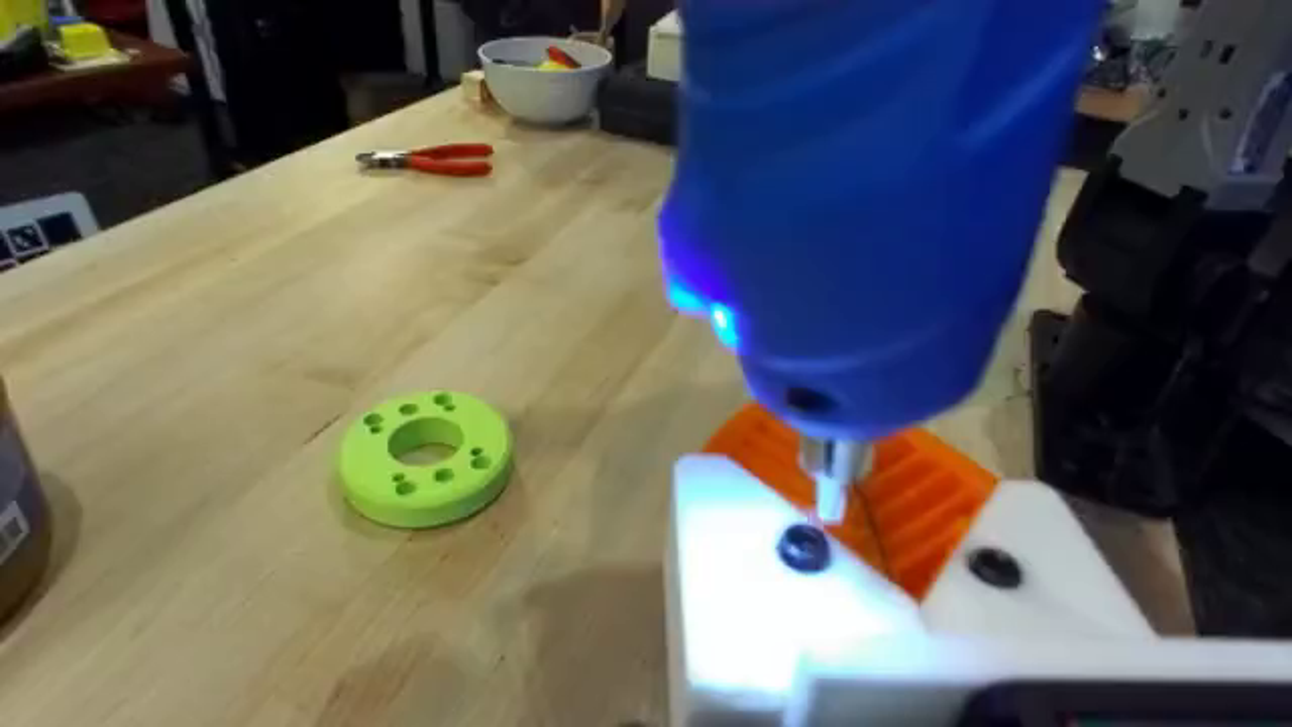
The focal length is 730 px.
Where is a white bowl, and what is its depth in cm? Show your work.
Position in the image: (542, 79)
Opposite edges: (485, 80), (598, 80)
Size in the image = 598 − 485 = 113 px
Real size ≈ 12.6 cm
Distance from the camera = focal length × real size / size in the image = 730 × 12.6 / 113 = 81.4 cm
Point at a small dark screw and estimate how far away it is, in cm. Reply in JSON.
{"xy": [806, 546], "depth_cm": 11.1}
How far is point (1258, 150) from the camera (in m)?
0.340
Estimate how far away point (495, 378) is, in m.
0.463
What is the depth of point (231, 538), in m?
0.351
